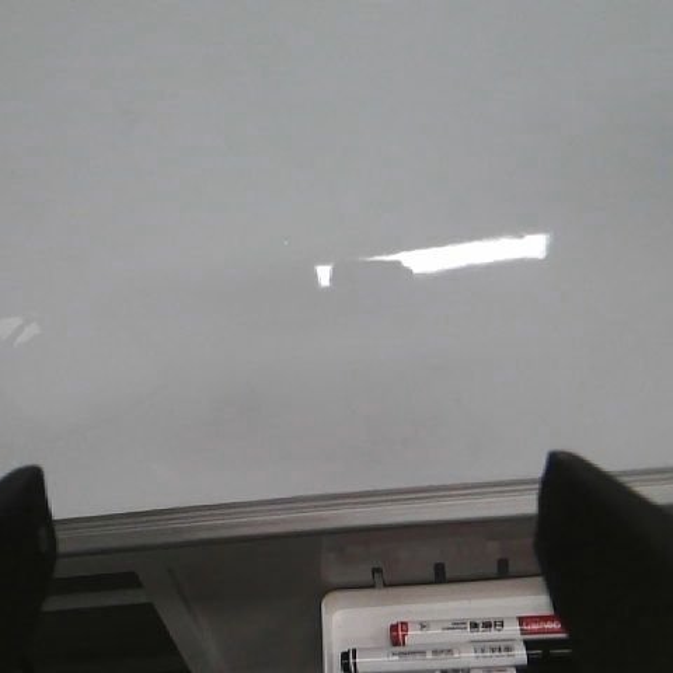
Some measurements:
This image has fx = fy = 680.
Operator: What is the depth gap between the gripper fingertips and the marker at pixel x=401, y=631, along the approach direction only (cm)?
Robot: The marker at pixel x=401, y=631: 24.2 cm.
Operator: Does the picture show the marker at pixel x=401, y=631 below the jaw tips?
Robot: Yes.
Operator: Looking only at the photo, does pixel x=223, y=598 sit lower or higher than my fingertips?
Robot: In the photo, pixel x=223, y=598 appears lower than the fingertips.
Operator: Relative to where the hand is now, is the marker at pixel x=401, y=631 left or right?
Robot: right
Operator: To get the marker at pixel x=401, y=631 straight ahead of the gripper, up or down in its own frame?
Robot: Move down.
